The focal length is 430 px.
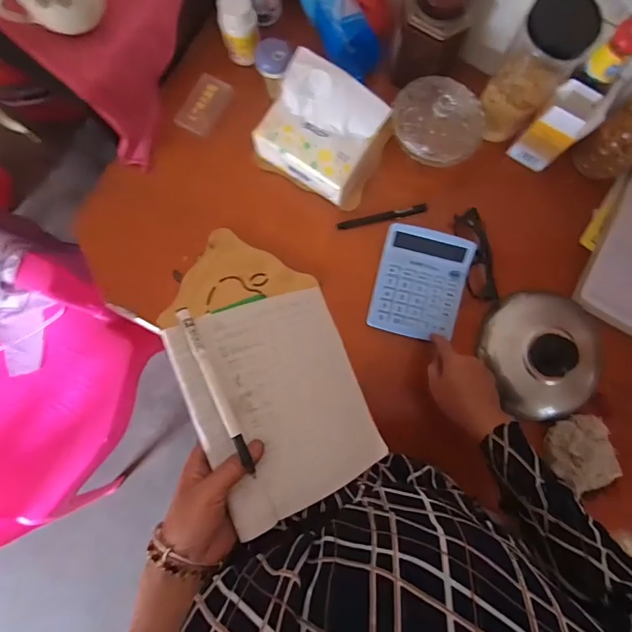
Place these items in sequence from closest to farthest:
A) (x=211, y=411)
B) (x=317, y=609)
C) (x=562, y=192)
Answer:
(x=317, y=609) < (x=211, y=411) < (x=562, y=192)

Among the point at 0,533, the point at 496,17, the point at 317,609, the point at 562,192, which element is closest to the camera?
the point at 317,609

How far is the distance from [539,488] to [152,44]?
703 millimetres

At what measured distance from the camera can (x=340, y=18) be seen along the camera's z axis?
1.813 feet

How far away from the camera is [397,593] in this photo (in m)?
0.264

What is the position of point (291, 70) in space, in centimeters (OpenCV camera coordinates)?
(-2.7, -29.0, 50.1)

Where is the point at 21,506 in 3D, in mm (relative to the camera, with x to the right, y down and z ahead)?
(-594, 388, 957)

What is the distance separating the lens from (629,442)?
2.362ft

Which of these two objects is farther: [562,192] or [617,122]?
[562,192]

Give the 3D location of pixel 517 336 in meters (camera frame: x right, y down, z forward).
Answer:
(0.287, 0.028, 0.583)

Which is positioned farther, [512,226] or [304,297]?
[512,226]

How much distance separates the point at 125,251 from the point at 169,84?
0.253m

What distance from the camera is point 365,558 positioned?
30.0 cm

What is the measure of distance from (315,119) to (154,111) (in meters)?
0.244

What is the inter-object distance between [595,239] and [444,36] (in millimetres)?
365

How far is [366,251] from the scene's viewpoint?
0.639 meters

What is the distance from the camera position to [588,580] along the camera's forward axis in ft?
1.183

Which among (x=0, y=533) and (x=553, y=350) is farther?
(x=0, y=533)

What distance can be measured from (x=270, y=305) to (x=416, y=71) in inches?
16.14

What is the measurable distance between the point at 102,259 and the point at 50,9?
31.0 centimetres

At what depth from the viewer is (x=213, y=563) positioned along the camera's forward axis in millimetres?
370

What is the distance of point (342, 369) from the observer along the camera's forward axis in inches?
18.20

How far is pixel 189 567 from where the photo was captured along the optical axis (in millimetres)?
356
